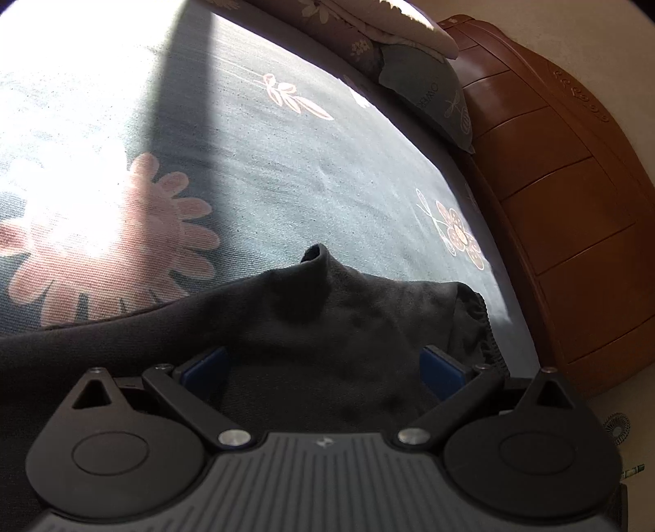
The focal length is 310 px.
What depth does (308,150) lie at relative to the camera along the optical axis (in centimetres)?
31.5

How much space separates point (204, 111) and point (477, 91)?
1115mm

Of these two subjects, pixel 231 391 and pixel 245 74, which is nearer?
pixel 231 391

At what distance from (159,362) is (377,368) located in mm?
158

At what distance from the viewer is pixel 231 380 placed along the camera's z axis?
14.1 cm

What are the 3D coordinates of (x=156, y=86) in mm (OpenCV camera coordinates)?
(-149, -170, 204)

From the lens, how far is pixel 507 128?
80.7cm

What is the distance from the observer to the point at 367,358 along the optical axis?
0.220 m

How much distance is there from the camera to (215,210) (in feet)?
0.643

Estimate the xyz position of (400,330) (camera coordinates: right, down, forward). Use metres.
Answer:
(0.069, 0.047, 0.264)

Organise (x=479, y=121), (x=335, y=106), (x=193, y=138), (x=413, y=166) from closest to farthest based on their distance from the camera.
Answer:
(x=193, y=138)
(x=335, y=106)
(x=413, y=166)
(x=479, y=121)

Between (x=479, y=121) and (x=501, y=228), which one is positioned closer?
(x=501, y=228)

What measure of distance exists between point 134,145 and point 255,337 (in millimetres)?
158

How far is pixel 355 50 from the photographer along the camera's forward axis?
26.26 inches

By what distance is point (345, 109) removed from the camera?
0.453 m

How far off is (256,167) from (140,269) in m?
0.143

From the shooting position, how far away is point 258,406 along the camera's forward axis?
0.145m

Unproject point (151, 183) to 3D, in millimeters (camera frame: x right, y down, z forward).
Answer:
(-111, -60, 169)

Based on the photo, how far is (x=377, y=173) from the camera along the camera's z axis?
0.406 metres

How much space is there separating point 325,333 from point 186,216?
0.387ft

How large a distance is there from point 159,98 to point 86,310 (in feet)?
0.632

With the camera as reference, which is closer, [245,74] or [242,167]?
[242,167]

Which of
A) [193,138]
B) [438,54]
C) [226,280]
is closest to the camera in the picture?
[226,280]
